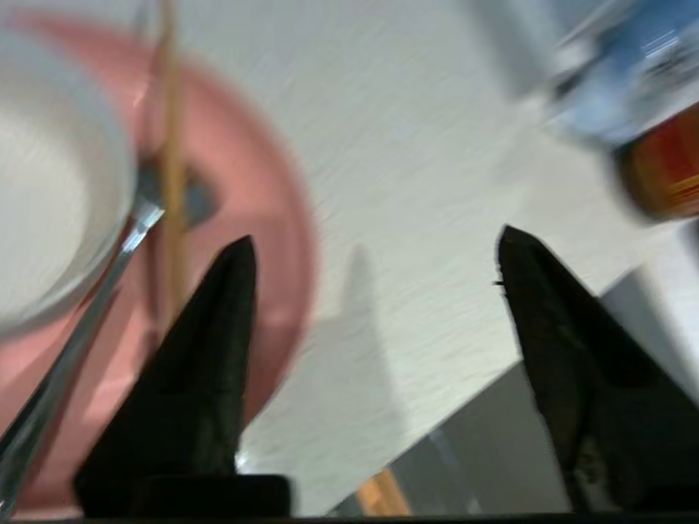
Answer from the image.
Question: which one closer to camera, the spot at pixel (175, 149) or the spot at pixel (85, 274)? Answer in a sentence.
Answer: When the spot at pixel (175, 149) and the spot at pixel (85, 274) are compared by distance to the camera, the closer is the spot at pixel (85, 274).

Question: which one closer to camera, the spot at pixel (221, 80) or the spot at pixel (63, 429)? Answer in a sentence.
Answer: When the spot at pixel (221, 80) and the spot at pixel (63, 429) are compared by distance to the camera, the closer is the spot at pixel (63, 429).

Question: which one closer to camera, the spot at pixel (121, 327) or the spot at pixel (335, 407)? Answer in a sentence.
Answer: When the spot at pixel (121, 327) and the spot at pixel (335, 407) are compared by distance to the camera, the closer is the spot at pixel (121, 327).

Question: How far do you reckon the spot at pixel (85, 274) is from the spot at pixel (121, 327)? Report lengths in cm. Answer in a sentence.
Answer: Between the spot at pixel (85, 274) and the spot at pixel (121, 327), the distance is 3cm.

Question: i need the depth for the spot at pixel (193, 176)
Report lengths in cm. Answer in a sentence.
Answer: Looking through the camera, the spot at pixel (193, 176) is about 25cm away.

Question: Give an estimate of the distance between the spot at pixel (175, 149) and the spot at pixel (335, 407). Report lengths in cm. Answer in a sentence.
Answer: The straight-line distance between the spot at pixel (175, 149) and the spot at pixel (335, 407) is 16cm.

